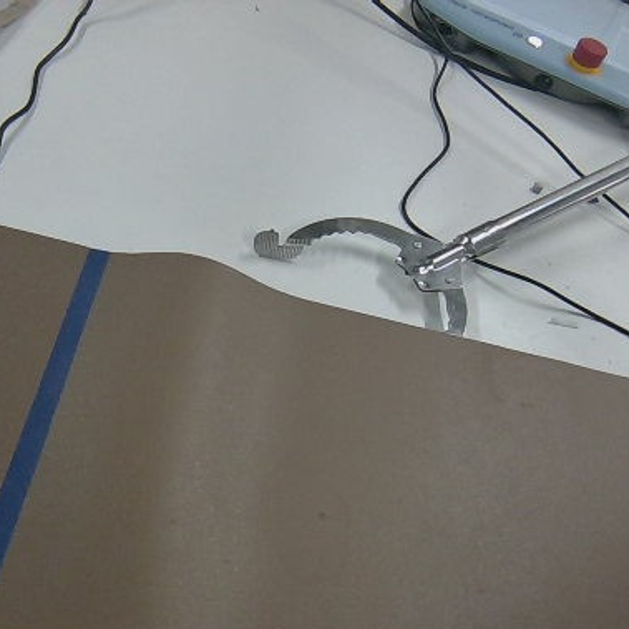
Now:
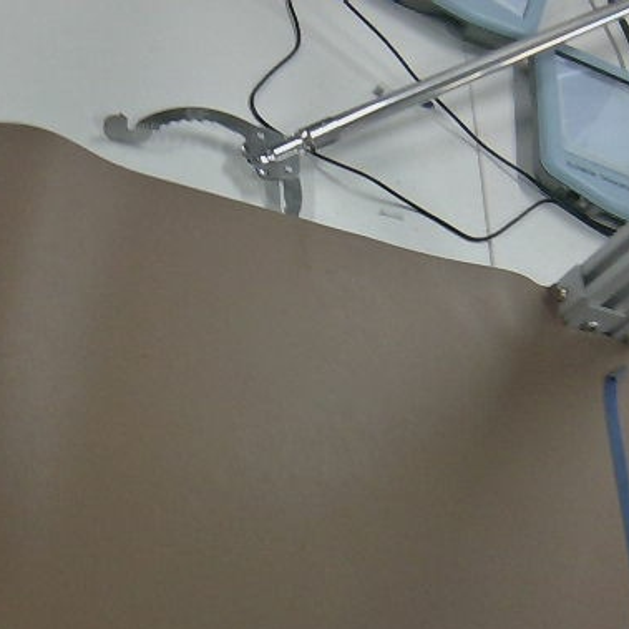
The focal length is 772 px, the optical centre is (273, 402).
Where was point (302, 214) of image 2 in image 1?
[472, 331]
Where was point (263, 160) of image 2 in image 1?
[421, 271]
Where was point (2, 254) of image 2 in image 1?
[165, 402]
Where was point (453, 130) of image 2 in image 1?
[623, 225]
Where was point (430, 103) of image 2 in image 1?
[596, 199]
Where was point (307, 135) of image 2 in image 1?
[468, 241]
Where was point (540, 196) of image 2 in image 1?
out of view
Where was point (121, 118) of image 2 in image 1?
[272, 234]
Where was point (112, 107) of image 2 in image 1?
[261, 222]
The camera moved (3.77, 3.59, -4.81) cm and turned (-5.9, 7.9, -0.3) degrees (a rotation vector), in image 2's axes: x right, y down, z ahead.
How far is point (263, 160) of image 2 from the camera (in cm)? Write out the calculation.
In image 1: (421, 271)
Lens distortion: small
Without the rotation = (421, 271) rotated by (5.9, -7.9, 0.3) degrees = (316, 191)
Shift in x = 316 - 263 = 53 px
Pixels from centre = 316 - 273 = 43 px
Depth = (focal length * move right - pixels from centre * move ahead) / shift = (772 * 3.77 - 43 * (-4.81)) / 53 = (2910.44 - (-206.83)) / 53 = 3117.27 / 53 = 58.8 cm
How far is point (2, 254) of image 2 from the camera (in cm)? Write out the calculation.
In image 1: (165, 402)
Lens distortion: small
Without the rotation = (165, 402) rotated by (5.9, -7.9, 0.3) degrees = (53, 320)
Shift in y = 320 - 254 = 66 px
Pixels from centre = 320 - 402 = -82 px
Depth = (focal length * move down - pixels from centre * move ahead) / shift = (772 * 3.59 - (-82) * (-4.81)) / 66 = (2771.48 - 394.42) / 66 = 2377.06 / 66 = 36.0 cm
